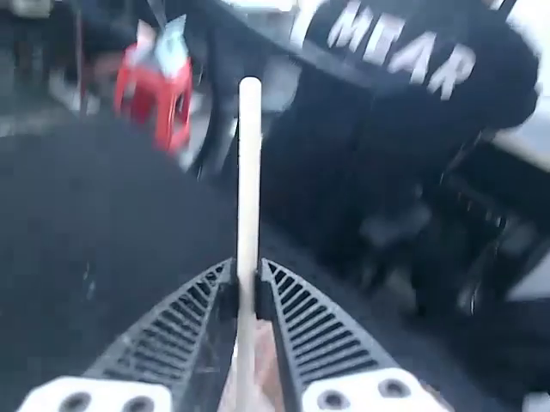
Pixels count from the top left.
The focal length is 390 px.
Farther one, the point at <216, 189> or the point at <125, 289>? The point at <216, 189>.
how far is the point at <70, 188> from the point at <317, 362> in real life About 49.8 cm.
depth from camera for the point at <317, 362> About 8.6 cm.
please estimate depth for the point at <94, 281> About 41.1 cm.
